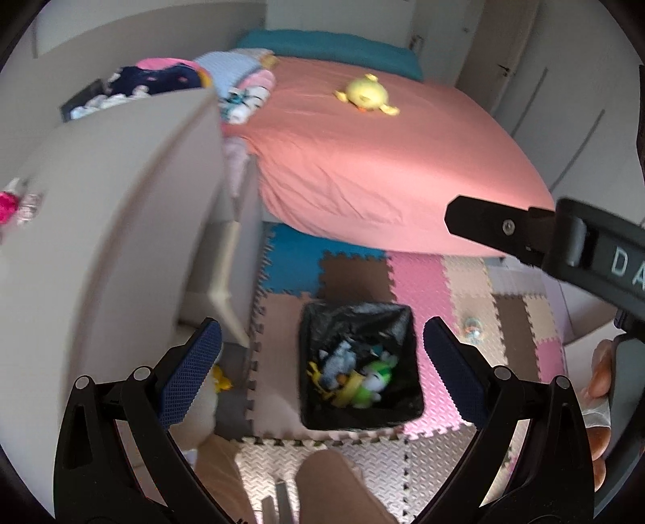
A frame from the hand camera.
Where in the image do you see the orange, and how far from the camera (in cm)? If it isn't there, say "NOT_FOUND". NOT_FOUND
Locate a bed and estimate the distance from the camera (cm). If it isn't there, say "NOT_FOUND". (383, 161), 75.4 cm
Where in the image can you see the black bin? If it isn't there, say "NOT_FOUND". (358, 367)
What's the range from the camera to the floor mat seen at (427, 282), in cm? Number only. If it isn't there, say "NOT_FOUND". 104.9
